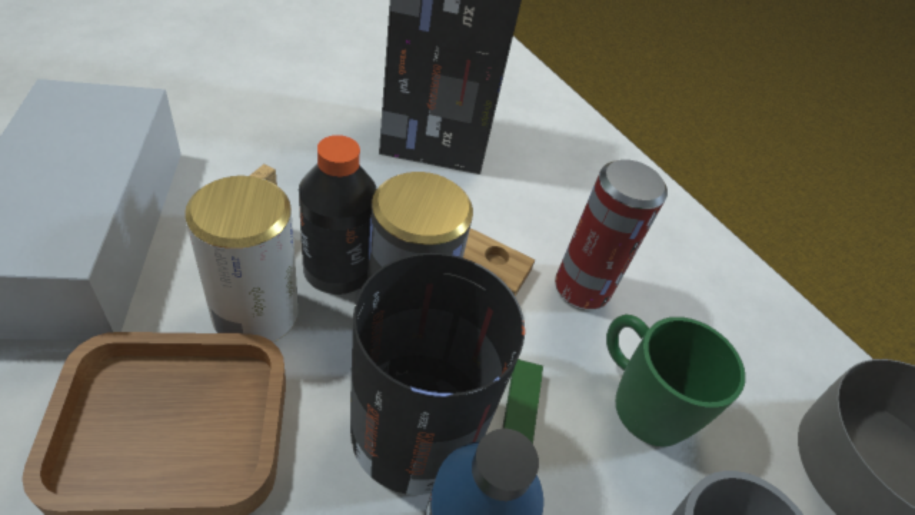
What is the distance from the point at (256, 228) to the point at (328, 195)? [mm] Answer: 68 millimeters
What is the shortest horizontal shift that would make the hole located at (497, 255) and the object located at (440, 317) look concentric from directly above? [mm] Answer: 176 millimeters
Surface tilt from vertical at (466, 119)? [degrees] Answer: 0°
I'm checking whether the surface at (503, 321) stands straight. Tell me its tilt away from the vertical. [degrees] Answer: 0°
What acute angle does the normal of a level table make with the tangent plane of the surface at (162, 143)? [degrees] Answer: 0°
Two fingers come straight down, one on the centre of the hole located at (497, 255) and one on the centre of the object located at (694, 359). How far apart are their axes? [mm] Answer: 182 millimeters
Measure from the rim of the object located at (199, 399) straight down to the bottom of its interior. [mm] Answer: 17 millimeters
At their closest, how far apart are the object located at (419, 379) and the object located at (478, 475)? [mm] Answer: 11 millimeters
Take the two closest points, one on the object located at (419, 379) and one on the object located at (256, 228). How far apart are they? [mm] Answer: 78 millimeters
